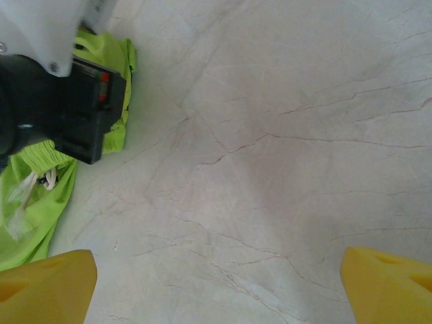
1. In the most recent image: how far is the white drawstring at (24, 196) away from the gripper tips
About 40.0 centimetres.
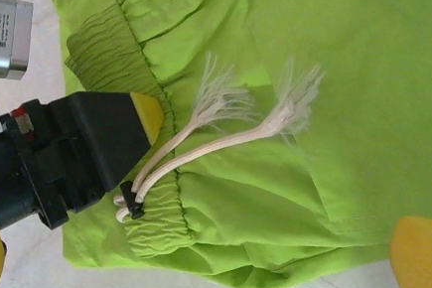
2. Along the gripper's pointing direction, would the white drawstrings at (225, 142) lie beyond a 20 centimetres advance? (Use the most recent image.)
No.
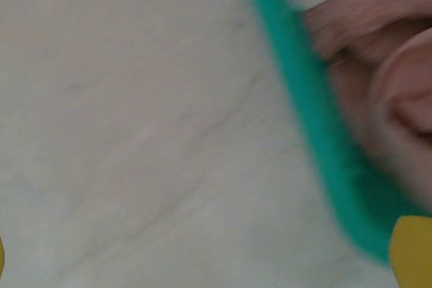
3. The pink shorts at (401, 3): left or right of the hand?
Right.
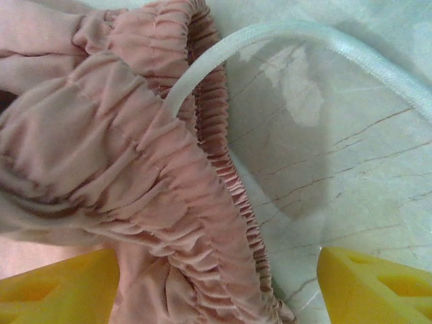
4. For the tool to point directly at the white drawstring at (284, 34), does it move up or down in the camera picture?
Up.
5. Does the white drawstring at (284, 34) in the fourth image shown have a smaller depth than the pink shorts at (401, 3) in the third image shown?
Yes.
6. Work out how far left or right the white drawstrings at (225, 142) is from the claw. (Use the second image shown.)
1.8 centimetres right.
